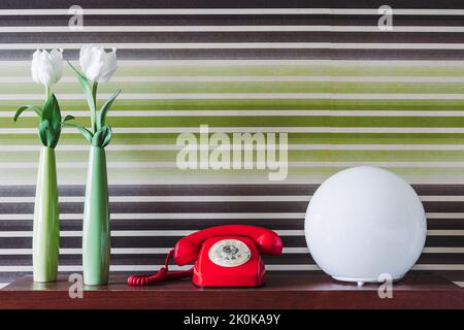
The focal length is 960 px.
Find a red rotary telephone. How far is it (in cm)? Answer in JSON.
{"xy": [221, 256], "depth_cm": 196.1}
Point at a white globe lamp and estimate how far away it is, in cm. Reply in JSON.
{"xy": [365, 226], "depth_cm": 187.6}
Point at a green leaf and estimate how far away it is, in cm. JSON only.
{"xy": [86, 91], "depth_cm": 206.2}
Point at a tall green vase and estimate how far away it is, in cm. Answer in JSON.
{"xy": [96, 221], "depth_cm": 198.1}
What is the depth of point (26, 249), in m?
2.19
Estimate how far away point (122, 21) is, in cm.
220.4
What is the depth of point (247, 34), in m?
2.21
